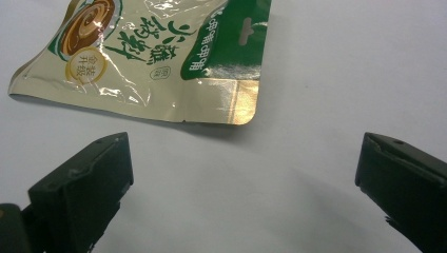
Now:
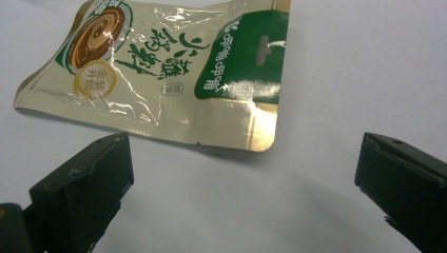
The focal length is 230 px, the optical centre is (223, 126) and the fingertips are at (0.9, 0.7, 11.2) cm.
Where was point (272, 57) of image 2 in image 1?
[254, 37]
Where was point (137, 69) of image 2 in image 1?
[127, 55]
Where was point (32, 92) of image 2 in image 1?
[25, 79]
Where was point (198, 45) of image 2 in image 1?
[186, 31]
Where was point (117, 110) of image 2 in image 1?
[107, 93]
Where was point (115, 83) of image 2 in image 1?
[105, 69]
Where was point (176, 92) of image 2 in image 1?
[164, 75]
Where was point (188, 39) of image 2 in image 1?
[176, 26]
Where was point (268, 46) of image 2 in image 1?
[250, 27]
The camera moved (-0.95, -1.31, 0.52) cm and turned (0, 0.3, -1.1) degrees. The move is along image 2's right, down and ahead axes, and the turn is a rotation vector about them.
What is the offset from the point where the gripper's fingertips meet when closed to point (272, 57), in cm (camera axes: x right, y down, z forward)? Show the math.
Same point in image 1: (254, 37)
Lens distortion: small
Without the rotation = (254, 37) rotated by (0, -0.3, 1.1) degrees = (254, 38)
Disparity in y = 38 − 57 = -19 px
Pixels from centre = 38 − 126 = -88 px
Depth = (focal length × move down − pixels from centre × move ahead) / disparity = (230 × (-1.31) − (-88) × 0.52) / (-19) = (-301.3 − (-45.76)) / (-19) = -255.54 / (-19) = 13.4 cm
Right of the camera = (x − centre x) × depth / focal length = (272 − 223) × 13.4 / 230 = 2.9 cm
Down from the camera = (y − centre y) × depth / focal length = (57 − 126) × 13.4 / 230 = -4.0 cm
Offset = (right, down, depth) − fingertips = (2.9, -4.0, 13.4) − (0.9, 0.7, 11.2) = (2.0, -4.7, 2.2) cm
Is that point where the fingertips would close? no
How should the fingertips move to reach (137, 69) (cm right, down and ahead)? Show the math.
Same point in image 1: (127, 55)
Lens distortion: small
Without the rotation = (127, 55) rotated by (0, -0.3, 1.1) degrees = (127, 53)
Disparity in y = 53 − 69 = -16 px
Pixels from centre = 53 − 126 = -73 px
Depth = (focal length × move down − pixels from centre × move ahead) / disparity = (230 × (-1.31) − (-73) × 0.52) / (-16) = (-301.3 − (-37.96)) / (-16) = -263.34 / (-16) = 16.5 cm
Right of the camera = (x − centre x) × depth / focal length = (137 − 223) × 16.5 / 230 = -6.2 cm
Down from the camera = (y − centre y) × depth / focal length = (69 − 126) × 16.5 / 230 = -4.1 cm
Offset = (right, down, depth) − fingertips = (-6.2, -4.1, 16.5) − (0.9, 0.7, 11.2) = (-7.1, -4.8, 5.3) cm
Is that point where the fingertips would close? no
